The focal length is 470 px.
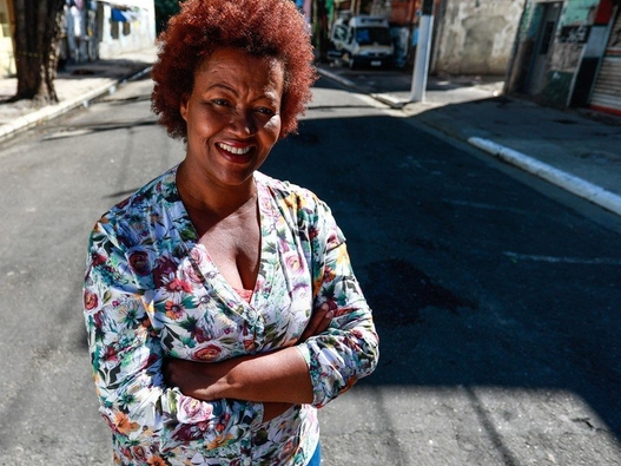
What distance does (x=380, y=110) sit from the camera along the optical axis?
43.0 ft

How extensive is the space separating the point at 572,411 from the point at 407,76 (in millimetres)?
20694

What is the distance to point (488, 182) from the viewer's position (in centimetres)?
726

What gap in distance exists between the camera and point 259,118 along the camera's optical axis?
1.40m

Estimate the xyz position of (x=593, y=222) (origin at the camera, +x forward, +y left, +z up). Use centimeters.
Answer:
(607, -327, 13)

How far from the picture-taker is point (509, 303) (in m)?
4.13

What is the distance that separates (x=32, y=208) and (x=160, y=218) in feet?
16.5

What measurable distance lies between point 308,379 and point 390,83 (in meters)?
19.0

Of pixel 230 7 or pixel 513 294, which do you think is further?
pixel 513 294

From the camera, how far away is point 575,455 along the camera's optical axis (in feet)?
9.06

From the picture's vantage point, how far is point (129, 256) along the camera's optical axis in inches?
46.8

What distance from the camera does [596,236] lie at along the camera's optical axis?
565 centimetres

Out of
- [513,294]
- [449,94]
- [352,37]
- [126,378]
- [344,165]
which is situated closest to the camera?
[126,378]

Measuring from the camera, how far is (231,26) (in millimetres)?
1318

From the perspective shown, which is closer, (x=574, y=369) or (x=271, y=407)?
(x=271, y=407)

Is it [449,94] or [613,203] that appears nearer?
[613,203]

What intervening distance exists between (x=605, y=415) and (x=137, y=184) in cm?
542

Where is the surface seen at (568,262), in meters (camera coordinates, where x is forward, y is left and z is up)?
(4.96, -2.45, -0.28)

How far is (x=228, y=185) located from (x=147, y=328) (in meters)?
0.48

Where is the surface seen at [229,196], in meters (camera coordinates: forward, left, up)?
(1.43, 0.26, 0.11)

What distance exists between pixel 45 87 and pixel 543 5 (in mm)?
14600

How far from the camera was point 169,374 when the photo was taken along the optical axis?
1.21 m

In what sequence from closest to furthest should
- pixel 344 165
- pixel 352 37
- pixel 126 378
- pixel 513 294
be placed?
pixel 126 378 → pixel 513 294 → pixel 344 165 → pixel 352 37
